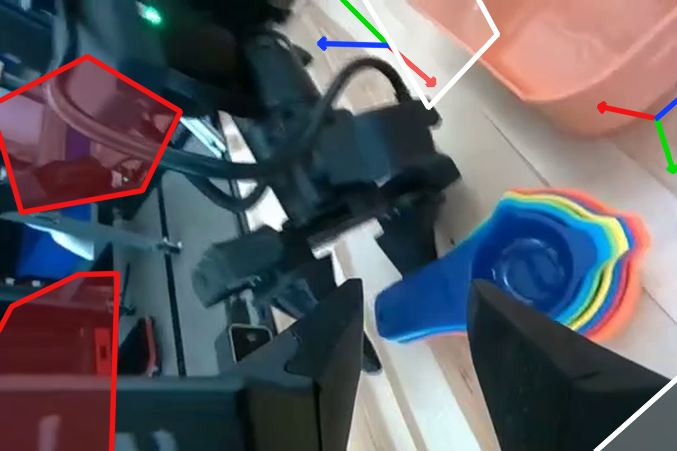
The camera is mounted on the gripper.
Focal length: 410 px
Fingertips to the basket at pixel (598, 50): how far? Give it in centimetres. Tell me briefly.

The fingertips are 25.2 cm from the basket at pixel (598, 50).

